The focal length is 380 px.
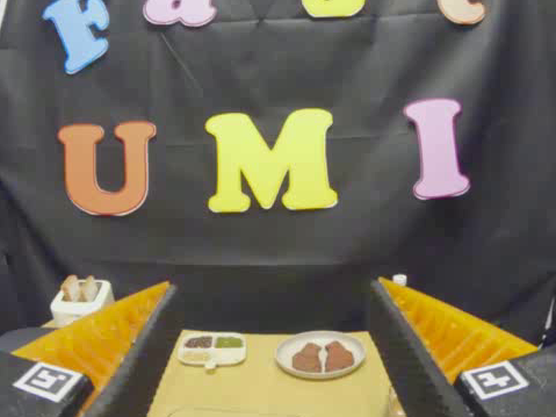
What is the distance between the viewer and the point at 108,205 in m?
0.996

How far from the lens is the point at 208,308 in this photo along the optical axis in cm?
102.7

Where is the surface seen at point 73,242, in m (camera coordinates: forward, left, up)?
(1.005, 0.610, -0.141)

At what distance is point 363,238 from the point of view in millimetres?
995

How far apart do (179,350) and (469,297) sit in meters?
0.816

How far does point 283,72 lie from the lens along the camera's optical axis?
976 millimetres

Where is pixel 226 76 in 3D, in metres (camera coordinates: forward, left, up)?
(0.980, 0.144, 0.421)

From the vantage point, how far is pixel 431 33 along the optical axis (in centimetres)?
93.4

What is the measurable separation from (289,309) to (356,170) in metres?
0.477

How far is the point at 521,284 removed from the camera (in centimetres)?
95.7

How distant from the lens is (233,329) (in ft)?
3.386

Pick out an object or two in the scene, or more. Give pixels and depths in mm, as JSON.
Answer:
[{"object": "small divided dish", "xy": [210, 347], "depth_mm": 840}]

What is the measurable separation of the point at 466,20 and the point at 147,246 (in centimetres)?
124.7

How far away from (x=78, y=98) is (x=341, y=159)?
81.2 centimetres

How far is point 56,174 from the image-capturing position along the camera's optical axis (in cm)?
99.0
